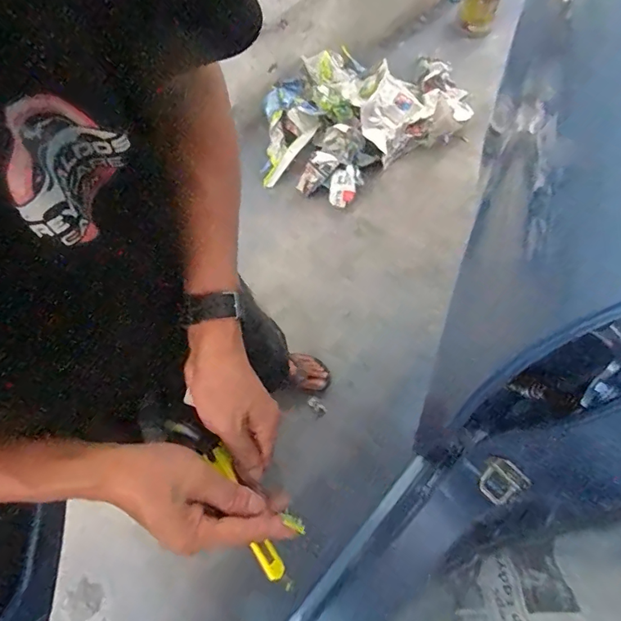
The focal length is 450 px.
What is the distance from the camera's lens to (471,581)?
18.97 inches

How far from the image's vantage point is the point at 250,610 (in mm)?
1064

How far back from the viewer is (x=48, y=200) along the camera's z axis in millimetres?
212

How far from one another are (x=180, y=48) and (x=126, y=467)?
294mm

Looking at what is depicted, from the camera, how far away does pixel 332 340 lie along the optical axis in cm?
133.5

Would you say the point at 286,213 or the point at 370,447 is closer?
the point at 370,447

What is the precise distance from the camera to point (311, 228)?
60.05 inches

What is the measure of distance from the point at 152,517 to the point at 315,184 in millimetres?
1357

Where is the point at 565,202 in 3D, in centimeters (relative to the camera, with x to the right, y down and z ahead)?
(75.0, -31.7, 131.1)

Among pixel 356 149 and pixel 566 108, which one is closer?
pixel 566 108

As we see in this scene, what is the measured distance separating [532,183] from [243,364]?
130.1 cm

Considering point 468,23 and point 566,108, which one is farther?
point 468,23

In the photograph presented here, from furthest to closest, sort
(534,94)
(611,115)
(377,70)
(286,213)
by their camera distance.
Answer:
(377,70) > (286,213) > (534,94) > (611,115)

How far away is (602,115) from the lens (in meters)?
1.11

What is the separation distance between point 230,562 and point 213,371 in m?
0.99

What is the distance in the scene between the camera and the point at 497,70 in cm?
180.0

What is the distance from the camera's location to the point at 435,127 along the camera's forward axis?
1603mm

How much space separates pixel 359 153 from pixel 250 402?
1355mm

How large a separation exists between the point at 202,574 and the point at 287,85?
1531 millimetres

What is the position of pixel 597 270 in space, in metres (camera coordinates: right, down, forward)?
(0.856, -0.118, 1.326)

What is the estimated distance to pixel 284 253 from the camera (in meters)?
1.48

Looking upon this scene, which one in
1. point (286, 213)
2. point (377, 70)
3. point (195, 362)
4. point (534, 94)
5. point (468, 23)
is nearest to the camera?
point (195, 362)

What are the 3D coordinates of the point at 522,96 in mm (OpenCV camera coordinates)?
(611, -615, 1280)
